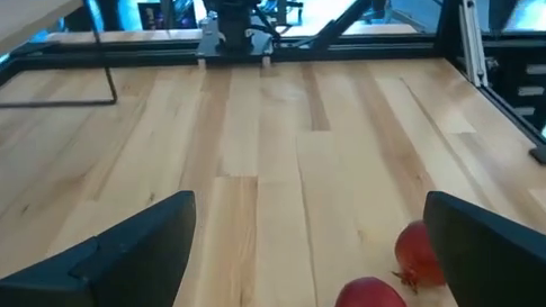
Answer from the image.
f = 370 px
What is the distance between point x=98, y=98 and point x=413, y=306, measured point to point (cm)? Return JSON.
=> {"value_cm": 48.5}
please estimate depth for point x=98, y=98
I need it in cm. Return JSON.
=> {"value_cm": 53.3}
What's the distance from my viewpoint to point x=485, y=108 (cm)? Return JSON.
=> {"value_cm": 48.0}
Between point x=449, y=244 and point x=485, y=108, what's the distance (cm)? Return JSON.
=> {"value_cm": 46.5}
Please tell me the depth of point x=413, y=306 as seen from the camera. I need it in cm. Return JSON.
=> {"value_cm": 26.2}
Depth of point x=66, y=237 from the viewer (cm)? Return JSON.
=> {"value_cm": 32.4}
